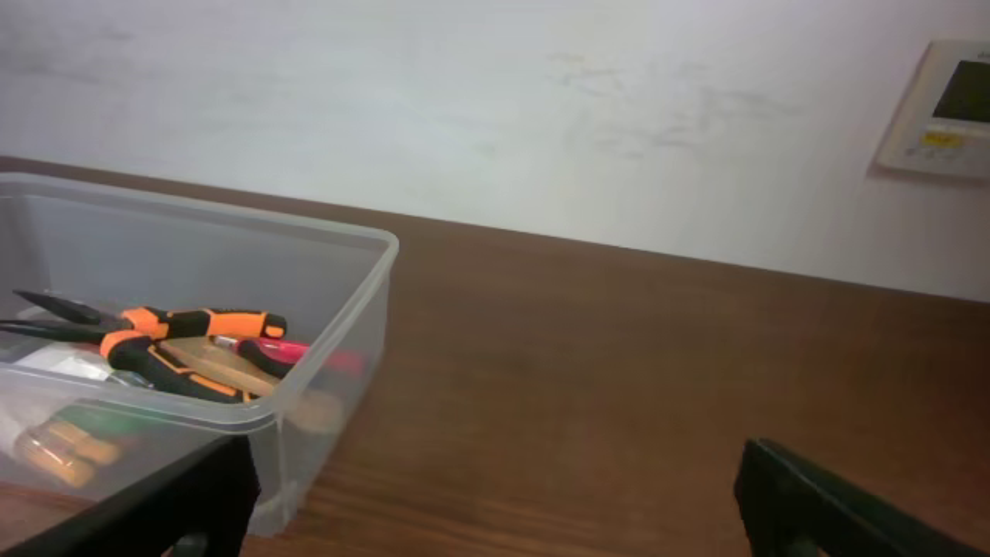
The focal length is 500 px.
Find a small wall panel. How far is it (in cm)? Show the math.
Position in the image: (945, 109)
Endpoints: (933, 175), (941, 41)
Size in pixels = sqrt((941 - 933)**2 + (175 - 41)**2) = 134 px
True size ~ 13.6 cm
Depth = focal length * true size / size in pixels = 500 * 13.6 / 134 = 50.7 cm
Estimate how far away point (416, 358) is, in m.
0.393
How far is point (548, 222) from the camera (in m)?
0.639
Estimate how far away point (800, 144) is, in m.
0.555
